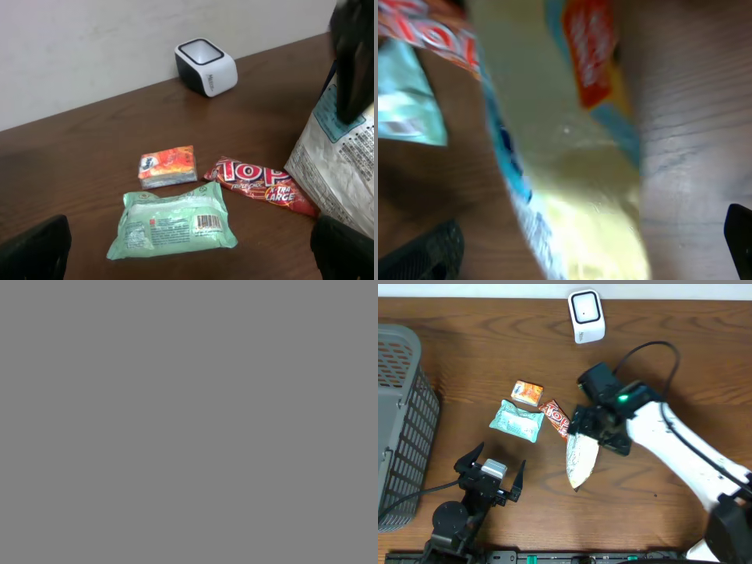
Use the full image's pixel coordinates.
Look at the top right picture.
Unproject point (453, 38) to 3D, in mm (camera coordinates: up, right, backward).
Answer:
(67, -73, -177)

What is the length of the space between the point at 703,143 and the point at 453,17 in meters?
0.19

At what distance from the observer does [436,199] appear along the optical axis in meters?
0.28

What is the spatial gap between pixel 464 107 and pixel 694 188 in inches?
7.64

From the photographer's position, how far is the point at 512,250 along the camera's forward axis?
0.938 feet

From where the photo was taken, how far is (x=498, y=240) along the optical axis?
28.3 centimetres

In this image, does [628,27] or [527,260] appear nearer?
[628,27]

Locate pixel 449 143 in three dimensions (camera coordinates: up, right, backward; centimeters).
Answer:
(-0.3, -10.1, -23.7)

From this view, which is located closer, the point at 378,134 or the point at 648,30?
the point at 648,30

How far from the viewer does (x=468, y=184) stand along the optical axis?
0.839 feet

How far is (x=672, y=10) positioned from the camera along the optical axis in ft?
0.48

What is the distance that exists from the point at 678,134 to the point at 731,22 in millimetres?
76

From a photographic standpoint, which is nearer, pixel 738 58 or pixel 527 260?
pixel 738 58

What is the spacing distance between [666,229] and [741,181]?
74 mm

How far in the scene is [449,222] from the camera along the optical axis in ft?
0.30

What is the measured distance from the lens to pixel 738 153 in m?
0.17

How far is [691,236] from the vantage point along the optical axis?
215mm
